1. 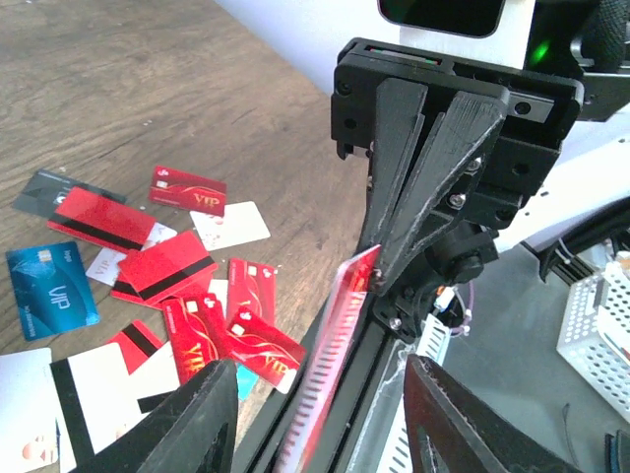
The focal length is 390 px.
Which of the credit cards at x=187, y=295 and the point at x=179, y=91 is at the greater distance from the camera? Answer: The point at x=179, y=91 is more distant.
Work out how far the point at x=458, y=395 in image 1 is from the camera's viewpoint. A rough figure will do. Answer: It's roughly 3 inches from the lens.
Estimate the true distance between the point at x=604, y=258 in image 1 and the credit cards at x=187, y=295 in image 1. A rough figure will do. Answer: I'd say 38 inches.
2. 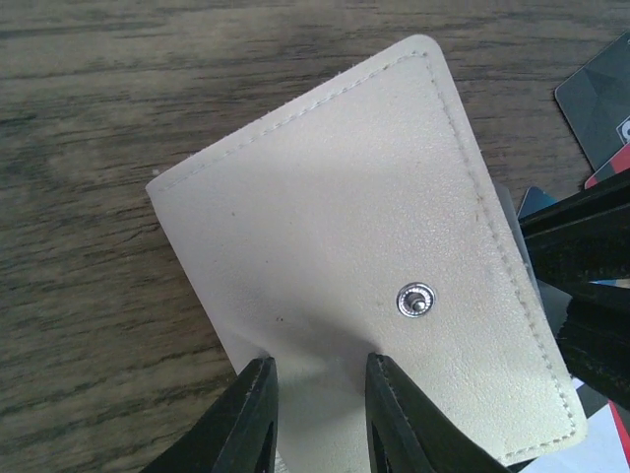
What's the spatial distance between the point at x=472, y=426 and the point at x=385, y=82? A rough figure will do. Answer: Approximately 3 inches.
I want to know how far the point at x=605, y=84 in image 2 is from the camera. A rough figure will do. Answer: 6 inches, roughly.
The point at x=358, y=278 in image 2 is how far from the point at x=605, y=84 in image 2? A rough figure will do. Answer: About 6 inches apart.
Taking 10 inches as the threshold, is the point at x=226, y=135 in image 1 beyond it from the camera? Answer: Yes.
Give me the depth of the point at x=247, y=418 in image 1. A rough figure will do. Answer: 14 inches from the camera.
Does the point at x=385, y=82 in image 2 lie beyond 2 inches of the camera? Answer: Yes.
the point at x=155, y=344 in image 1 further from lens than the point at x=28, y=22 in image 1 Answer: No.
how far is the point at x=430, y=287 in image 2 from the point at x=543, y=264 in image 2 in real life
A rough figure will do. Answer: Estimated: 1 inch.
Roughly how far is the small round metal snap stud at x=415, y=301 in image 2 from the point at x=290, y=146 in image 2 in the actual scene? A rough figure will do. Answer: I'd say 2 inches.
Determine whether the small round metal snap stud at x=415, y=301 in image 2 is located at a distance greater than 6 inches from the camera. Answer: No.
